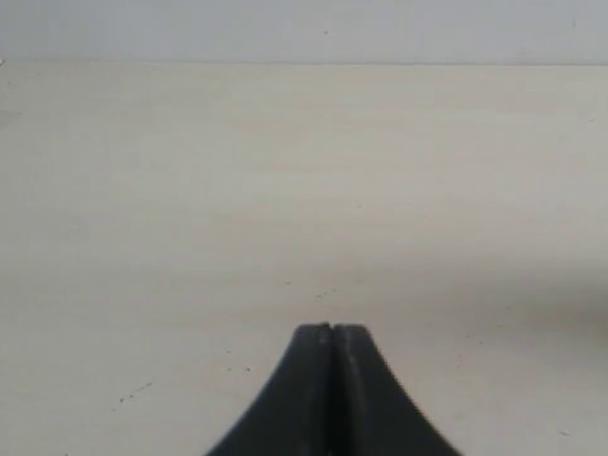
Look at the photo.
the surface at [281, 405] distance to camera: 0.087 m
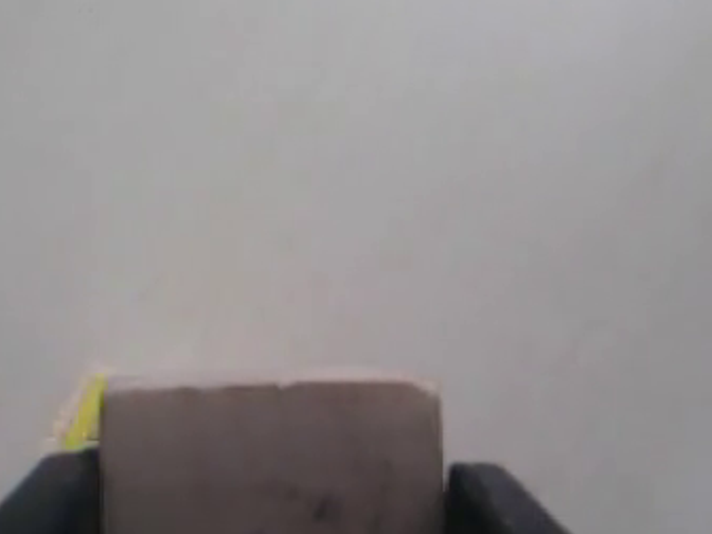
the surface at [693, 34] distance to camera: 0.493 m
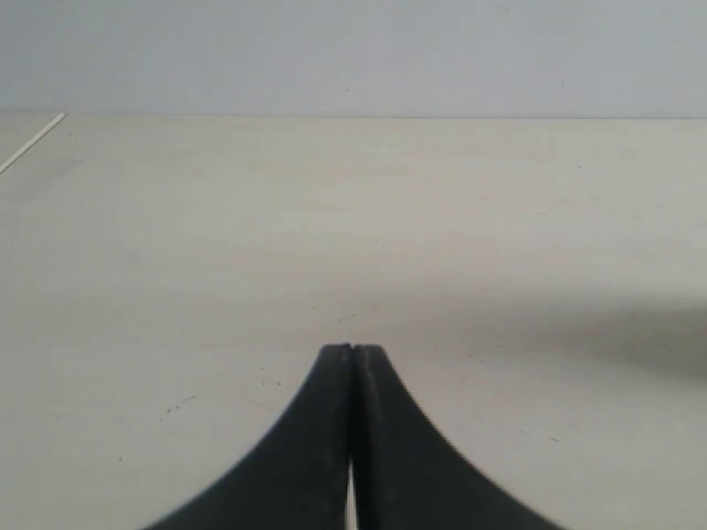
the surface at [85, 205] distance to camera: 0.504 m
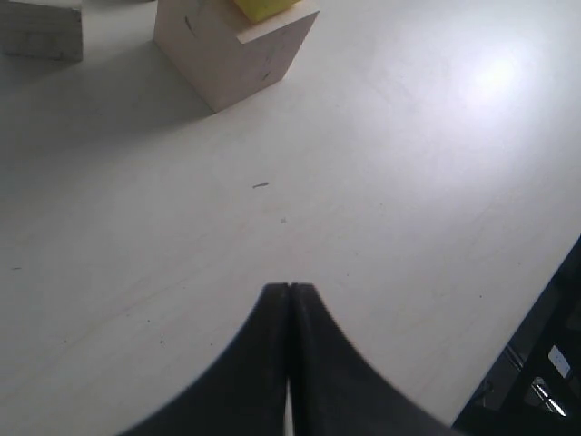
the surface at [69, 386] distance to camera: 0.244 m
